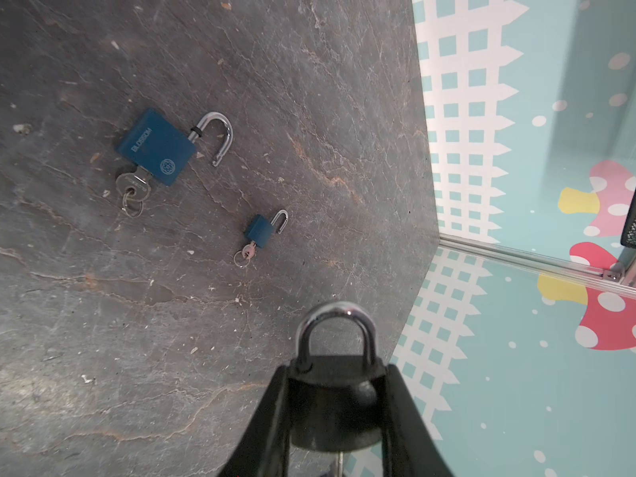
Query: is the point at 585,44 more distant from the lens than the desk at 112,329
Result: yes
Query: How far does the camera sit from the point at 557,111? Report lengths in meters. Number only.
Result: 0.446
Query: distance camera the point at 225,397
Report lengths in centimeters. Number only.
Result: 29.7
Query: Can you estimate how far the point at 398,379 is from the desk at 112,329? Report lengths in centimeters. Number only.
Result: 21.3
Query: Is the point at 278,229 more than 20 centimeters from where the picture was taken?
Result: yes
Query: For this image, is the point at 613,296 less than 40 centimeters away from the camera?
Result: no
